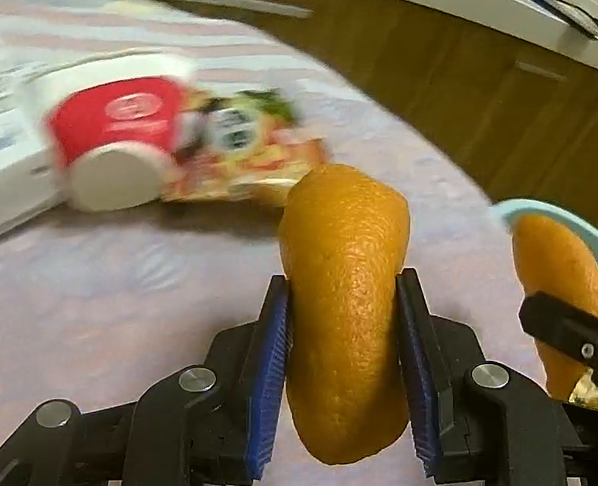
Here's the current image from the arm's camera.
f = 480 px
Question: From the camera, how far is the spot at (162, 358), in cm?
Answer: About 19cm

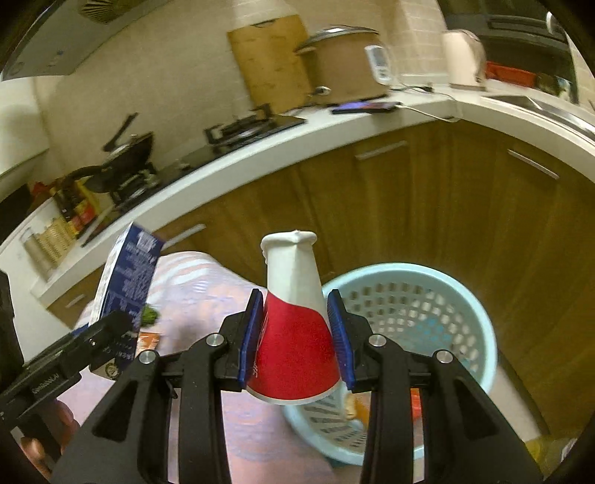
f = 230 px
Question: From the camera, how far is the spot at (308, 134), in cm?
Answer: About 40cm

